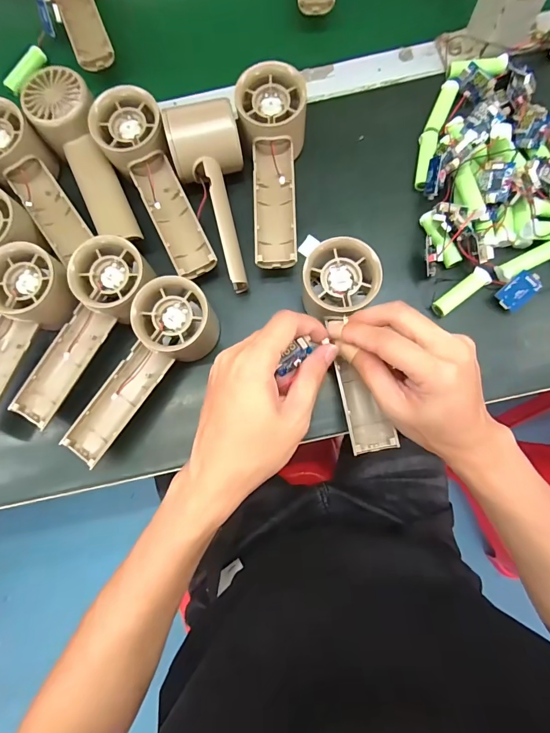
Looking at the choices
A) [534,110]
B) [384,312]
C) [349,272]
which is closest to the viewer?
[384,312]

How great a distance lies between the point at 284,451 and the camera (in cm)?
24.3

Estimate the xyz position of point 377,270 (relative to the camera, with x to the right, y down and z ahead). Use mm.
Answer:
(74, -70, 284)

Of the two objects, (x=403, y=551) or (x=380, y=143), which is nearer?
(x=380, y=143)

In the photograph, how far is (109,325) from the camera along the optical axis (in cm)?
31.4

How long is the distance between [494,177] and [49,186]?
373mm

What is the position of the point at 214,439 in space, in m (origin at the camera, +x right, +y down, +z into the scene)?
(-0.036, 0.044, 0.235)

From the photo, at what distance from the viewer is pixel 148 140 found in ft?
1.03

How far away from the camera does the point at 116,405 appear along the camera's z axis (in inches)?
12.28

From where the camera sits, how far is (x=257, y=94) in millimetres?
318

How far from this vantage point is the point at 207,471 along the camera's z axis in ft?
0.77

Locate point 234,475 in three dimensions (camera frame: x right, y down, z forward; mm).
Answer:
(-24, 65, 233)

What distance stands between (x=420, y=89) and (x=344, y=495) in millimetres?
442

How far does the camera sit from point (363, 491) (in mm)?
497

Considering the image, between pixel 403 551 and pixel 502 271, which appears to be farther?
pixel 403 551

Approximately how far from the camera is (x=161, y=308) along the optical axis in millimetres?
297

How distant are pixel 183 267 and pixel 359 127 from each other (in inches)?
8.37

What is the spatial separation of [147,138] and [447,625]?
50.5cm

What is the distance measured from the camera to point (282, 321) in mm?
243

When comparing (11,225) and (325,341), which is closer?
(325,341)

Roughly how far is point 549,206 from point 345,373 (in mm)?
219

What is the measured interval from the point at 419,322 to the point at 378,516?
307mm

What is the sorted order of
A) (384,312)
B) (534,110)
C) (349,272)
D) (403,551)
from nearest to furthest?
1. (384,312)
2. (349,272)
3. (534,110)
4. (403,551)
